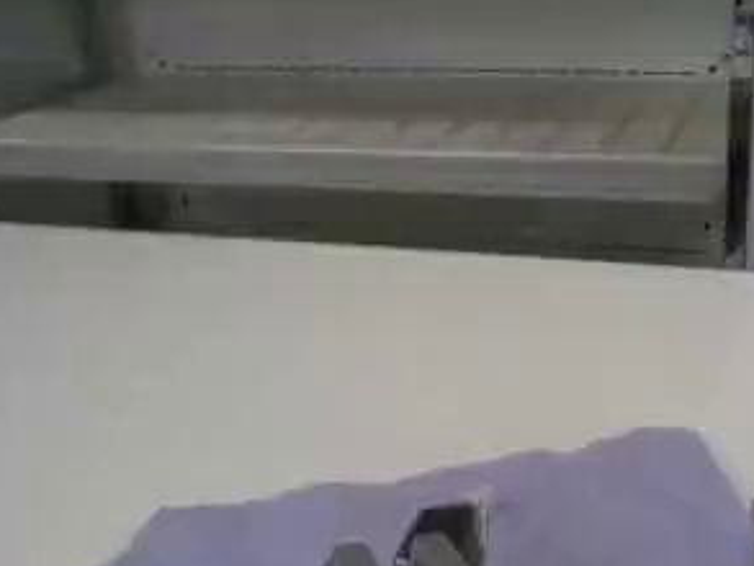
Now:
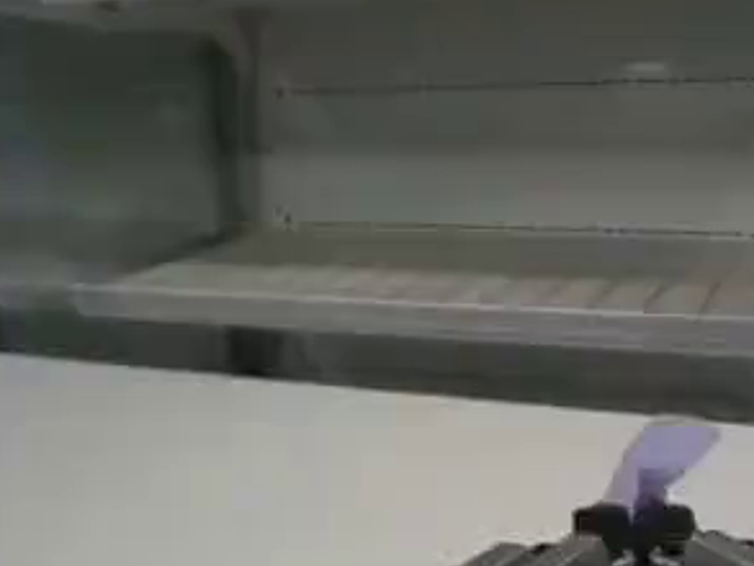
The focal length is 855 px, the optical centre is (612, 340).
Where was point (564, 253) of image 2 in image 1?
[464, 94]
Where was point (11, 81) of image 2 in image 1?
out of view
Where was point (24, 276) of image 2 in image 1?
out of view
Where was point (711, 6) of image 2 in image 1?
out of view
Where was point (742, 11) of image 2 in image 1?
out of view
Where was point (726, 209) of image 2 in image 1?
[639, 44]
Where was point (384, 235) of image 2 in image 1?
[270, 79]
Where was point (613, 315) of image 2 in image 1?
[506, 158]
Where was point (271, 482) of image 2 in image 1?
[45, 346]
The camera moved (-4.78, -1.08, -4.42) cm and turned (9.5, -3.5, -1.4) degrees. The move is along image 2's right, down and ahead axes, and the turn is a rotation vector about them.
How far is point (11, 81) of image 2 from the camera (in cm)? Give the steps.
Same point in image 1: out of view, so can't triangulate
Depth by eye ≈ 97.6 cm
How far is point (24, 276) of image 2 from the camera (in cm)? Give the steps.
Same point in image 1: out of view, so can't triangulate
Depth by eye ≈ 100.2 cm
